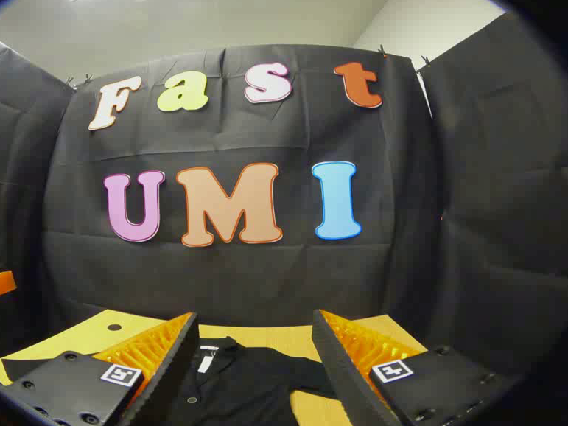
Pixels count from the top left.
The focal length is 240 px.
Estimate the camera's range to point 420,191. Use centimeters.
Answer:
Close to 83.6 centimeters.
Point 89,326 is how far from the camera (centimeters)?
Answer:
I'd say 53.3 centimeters.
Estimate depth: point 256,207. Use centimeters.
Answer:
The depth is 78.8 centimeters.
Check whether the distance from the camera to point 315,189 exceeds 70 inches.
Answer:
No
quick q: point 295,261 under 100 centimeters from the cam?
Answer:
Yes
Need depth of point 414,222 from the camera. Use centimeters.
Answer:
It's about 82.6 centimeters away.
